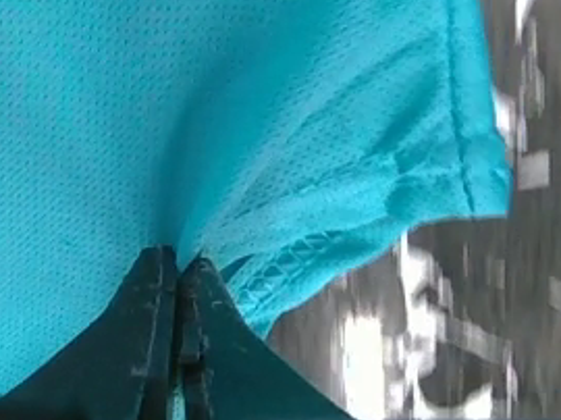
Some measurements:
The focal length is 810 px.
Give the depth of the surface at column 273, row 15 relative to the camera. 13.5 cm
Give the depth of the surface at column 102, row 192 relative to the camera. 14.6 cm
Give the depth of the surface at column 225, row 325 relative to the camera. 10.4 cm
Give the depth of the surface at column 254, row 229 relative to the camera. 14.8 cm
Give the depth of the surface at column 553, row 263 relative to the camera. 17.4 cm
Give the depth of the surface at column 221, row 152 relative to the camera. 14.2 cm
